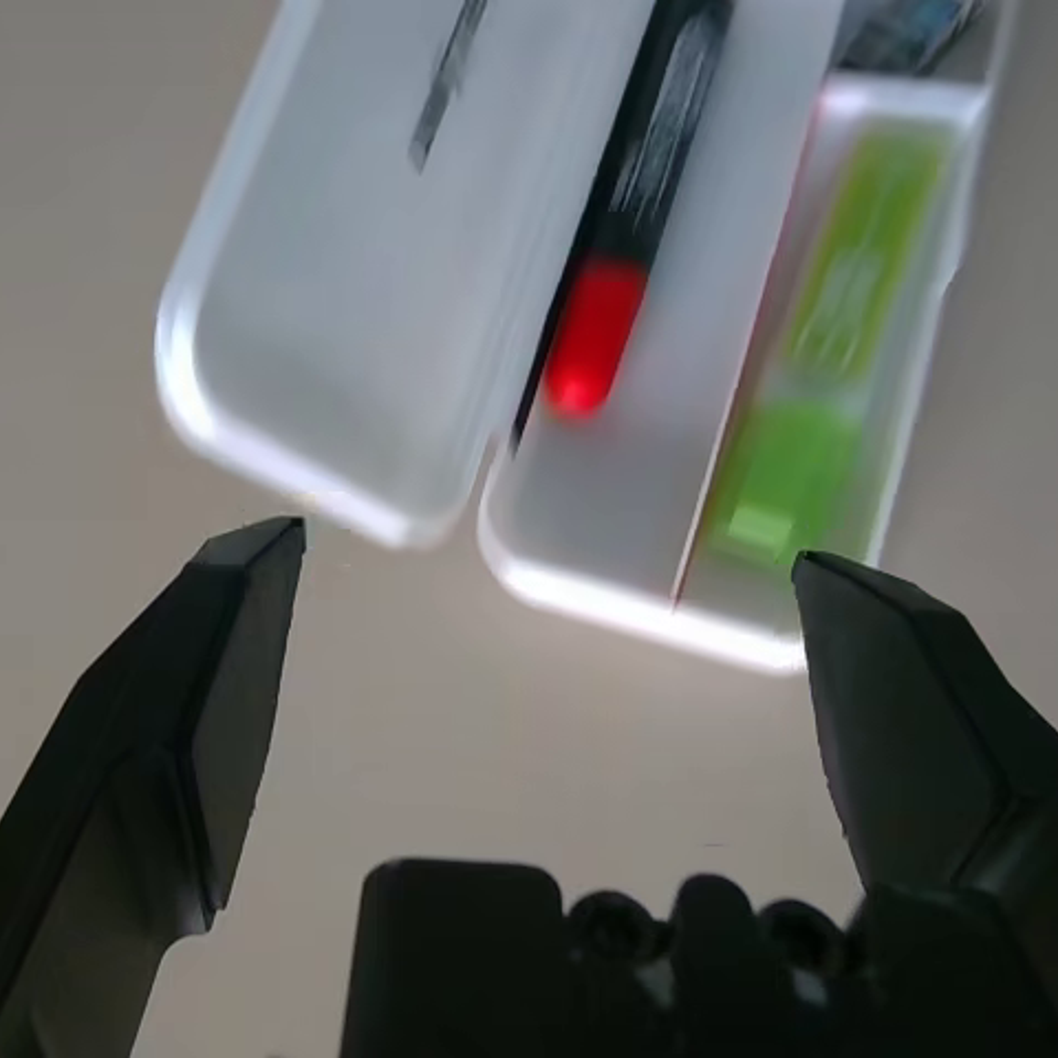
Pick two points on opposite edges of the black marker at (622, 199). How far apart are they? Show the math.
Real span ≈ 1.9 cm
Opposite edges: (596, 191), (669, 214)
Span in pixels = √((669 - 596)² + (214 - 191)²) = 77 px
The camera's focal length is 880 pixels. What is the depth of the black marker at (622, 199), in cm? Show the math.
Depth = focal length × real span / span in pixels = 880 × 1.9 / 77 = 21.7 cm
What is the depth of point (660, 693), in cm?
20.0
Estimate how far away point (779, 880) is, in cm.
18.3
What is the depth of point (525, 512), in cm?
21.1
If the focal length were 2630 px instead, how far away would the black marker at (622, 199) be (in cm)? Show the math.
Depth = focal length × real span / span in pixels = 2630 × 1.9 / 77 = 64.9 cm
